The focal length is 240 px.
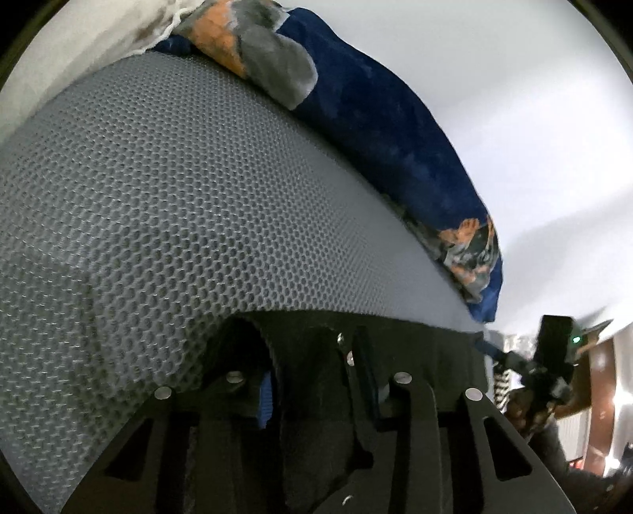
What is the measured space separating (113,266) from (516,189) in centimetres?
54.7

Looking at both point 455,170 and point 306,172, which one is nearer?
point 306,172

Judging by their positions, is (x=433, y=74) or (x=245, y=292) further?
(x=433, y=74)

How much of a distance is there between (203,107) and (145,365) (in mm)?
168

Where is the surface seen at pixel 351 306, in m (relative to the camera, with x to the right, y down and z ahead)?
(0.027, 0.030, 0.188)

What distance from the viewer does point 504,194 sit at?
13.64 inches

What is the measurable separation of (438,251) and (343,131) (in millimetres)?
251

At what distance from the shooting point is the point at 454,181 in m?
0.254

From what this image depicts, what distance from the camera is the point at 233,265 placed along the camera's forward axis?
0.127 m

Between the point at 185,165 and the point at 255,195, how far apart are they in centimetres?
5.0

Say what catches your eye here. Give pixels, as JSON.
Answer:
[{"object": "grey mesh mattress", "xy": [198, 197]}]

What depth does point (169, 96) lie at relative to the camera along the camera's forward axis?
11.5 cm

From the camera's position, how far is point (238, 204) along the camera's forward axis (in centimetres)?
14.0

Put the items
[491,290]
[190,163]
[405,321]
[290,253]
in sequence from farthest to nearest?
1. [491,290]
2. [405,321]
3. [290,253]
4. [190,163]

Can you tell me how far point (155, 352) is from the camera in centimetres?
8.4

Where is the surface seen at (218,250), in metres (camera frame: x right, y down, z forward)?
(-0.052, -0.009, 0.121)

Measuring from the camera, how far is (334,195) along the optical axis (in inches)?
8.49

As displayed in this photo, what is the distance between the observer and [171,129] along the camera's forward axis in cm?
11.4
